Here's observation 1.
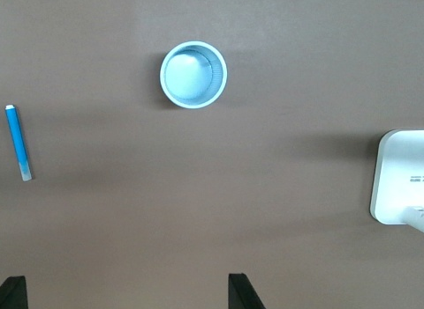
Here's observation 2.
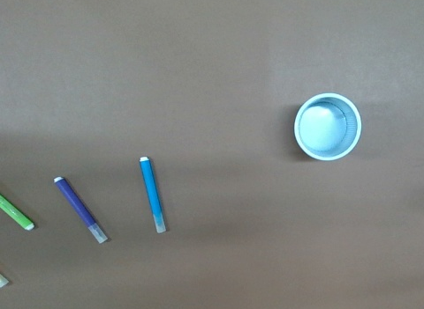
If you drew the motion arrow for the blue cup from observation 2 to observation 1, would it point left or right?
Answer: left
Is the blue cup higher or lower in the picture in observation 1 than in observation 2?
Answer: higher
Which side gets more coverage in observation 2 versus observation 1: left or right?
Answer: left
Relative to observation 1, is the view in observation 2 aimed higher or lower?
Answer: higher
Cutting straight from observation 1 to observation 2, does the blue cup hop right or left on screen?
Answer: right
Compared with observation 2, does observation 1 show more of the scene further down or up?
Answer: down
